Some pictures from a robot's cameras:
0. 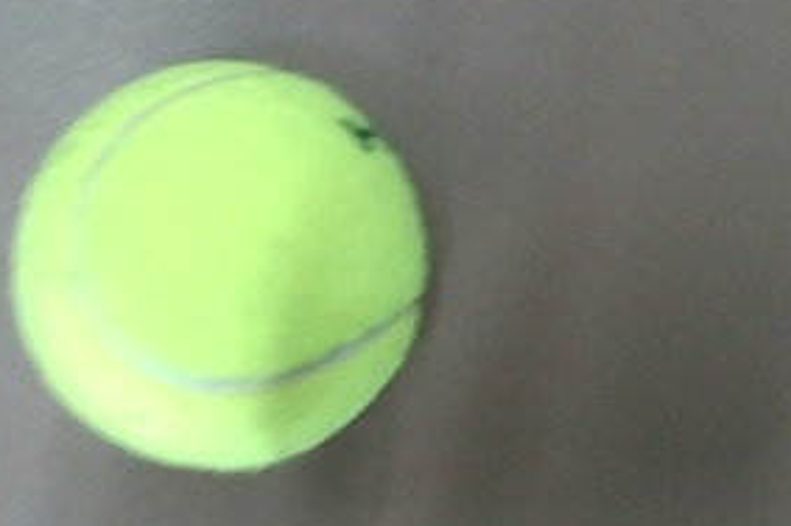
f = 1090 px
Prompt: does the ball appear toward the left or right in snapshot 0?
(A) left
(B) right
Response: (A) left

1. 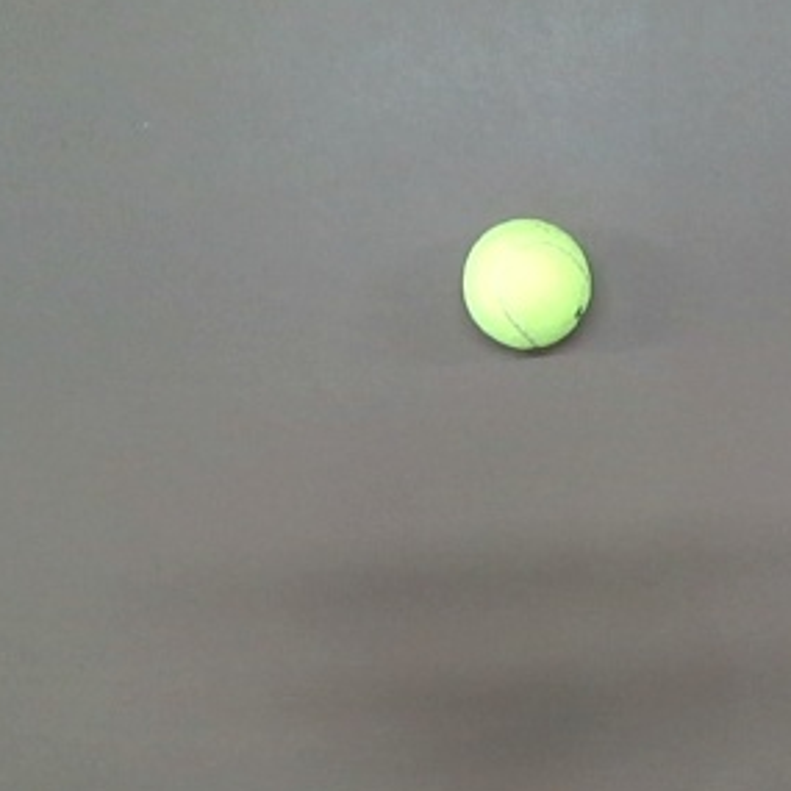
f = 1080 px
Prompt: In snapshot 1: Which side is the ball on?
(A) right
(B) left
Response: (A) right

